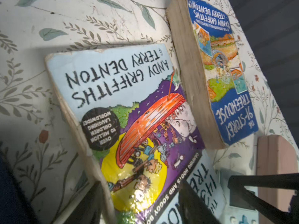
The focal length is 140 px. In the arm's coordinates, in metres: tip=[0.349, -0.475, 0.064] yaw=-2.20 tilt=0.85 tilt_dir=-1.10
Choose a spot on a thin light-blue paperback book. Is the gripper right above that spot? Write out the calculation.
Thin light-blue paperback book: at (124, 89)
Spot straight below the gripper: (129, 183)
Error right in the picture ~ -0.006 m
Error up in the picture ~ 0.073 m
Picture right, in the arm's axes = (cos(yaw), sin(yaw)) = (cos(-2.20), sin(-2.20)) = (-0.589, -0.808)
Picture up, in the arm's axes = (-sin(yaw), cos(yaw)) = (0.808, -0.589)
Move = error right * picture right + error up * picture up = -0.006 * (-0.589, -0.808) + 0.073 * (0.808, -0.589) = (0.063, -0.038) m
Target = tip + move = (0.349, -0.475) + (0.063, -0.038) = (0.412, -0.513) m
Length of the move = sqrt(0.063**2 + (-0.038)**2) = 0.074 m
Lined up (within 0.02 m)? 0.074 >= 0.02, so no
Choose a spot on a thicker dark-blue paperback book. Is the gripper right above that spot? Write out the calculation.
Thicker dark-blue paperback book: at (224, 89)
Spot straight below the gripper: (129, 183)
Error right in the picture ~ 0.139 m
Error up in the picture ~ 0.098 m
Picture right, in the arm's axes = (cos(yaw), sin(yaw)) = (cos(-2.20), sin(-2.20)) = (-0.589, -0.808)
Picture up, in the arm's axes = (-sin(yaw), cos(yaw)) = (0.808, -0.589)
Move = error right * picture right + error up * picture up = 0.139 * (-0.589, -0.808) + 0.098 * (0.808, -0.589) = (-0.003, -0.170) m
Target = tip + move = (0.349, -0.475) + (-0.003, -0.170) = (0.346, -0.645) m
Length of the move = sqrt((-0.003)**2 + (-0.170)**2) = 0.170 m
Lined up (within 0.02 m)? 0.170 >= 0.02, so no
